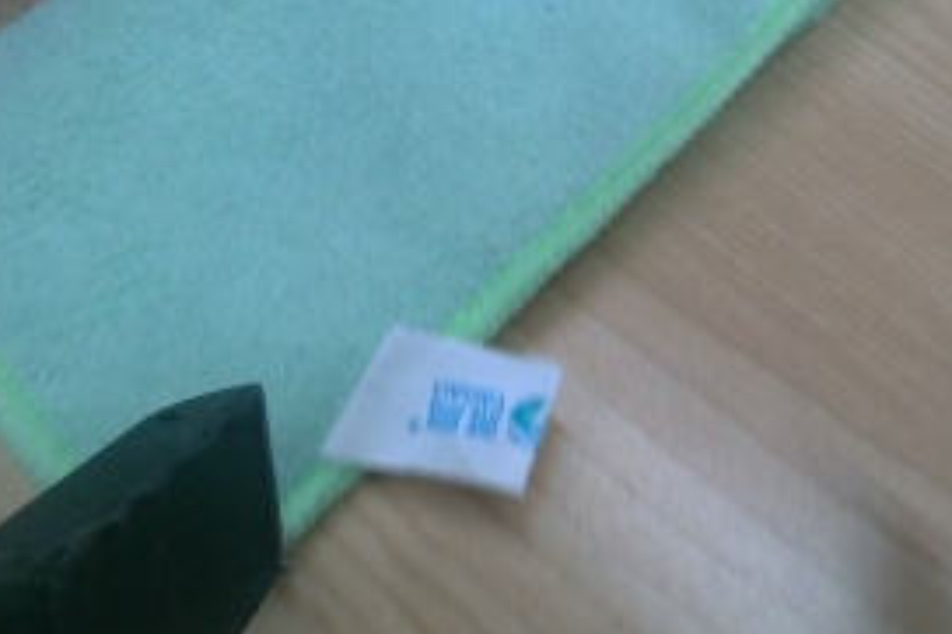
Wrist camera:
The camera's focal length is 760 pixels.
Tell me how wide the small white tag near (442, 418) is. ~0.021m
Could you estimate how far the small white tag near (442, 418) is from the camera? ~0.114m
